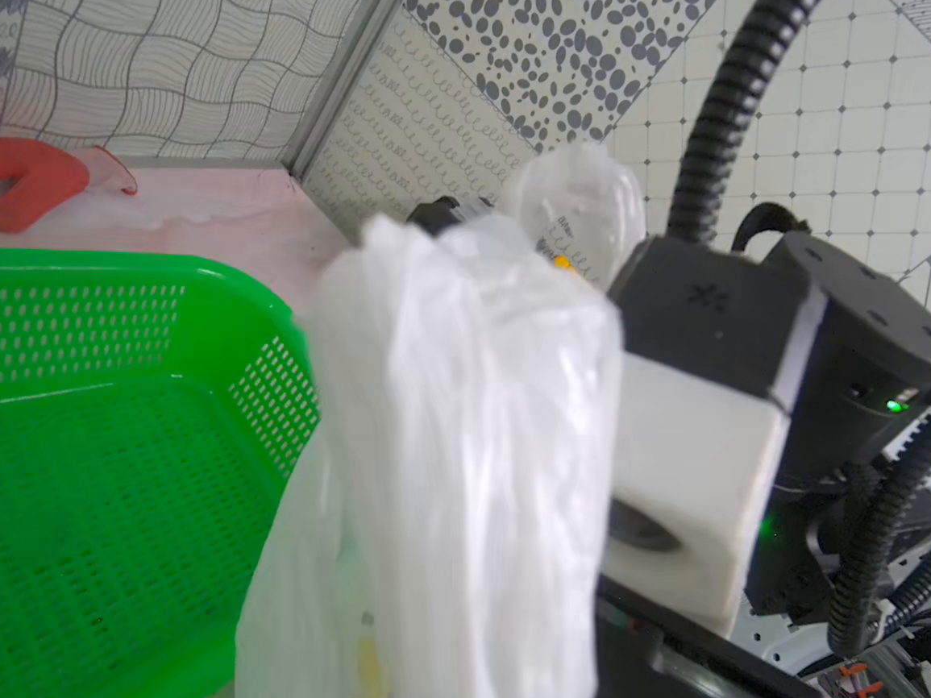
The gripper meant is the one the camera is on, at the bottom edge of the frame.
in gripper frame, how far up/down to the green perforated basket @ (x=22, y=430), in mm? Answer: 94 mm down
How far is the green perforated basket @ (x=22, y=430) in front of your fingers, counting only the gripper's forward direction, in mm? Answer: 242 mm
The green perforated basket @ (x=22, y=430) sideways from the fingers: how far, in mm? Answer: 305 mm left
